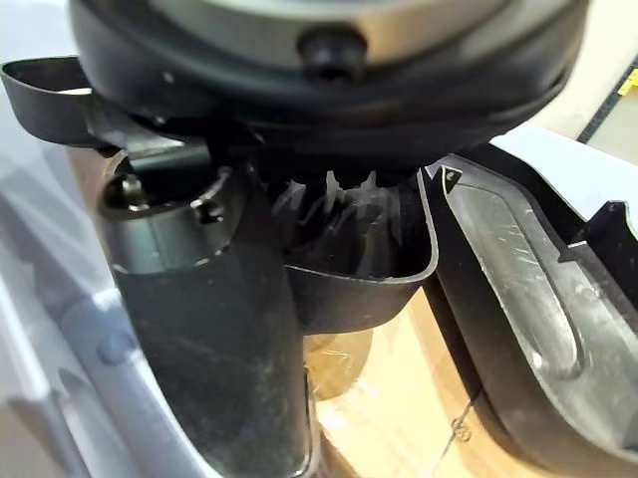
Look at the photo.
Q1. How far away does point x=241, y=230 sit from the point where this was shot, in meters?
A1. Somewhere near 0.068 meters.

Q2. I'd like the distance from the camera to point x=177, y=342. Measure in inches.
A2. 2.8 inches, roughly.

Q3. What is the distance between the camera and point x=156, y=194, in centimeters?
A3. It's 6.0 centimeters away.

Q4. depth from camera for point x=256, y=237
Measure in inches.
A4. Maybe 2.8 inches.

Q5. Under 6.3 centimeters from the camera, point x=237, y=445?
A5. nope

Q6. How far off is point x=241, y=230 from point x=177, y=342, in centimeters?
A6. Close to 3.1 centimeters.

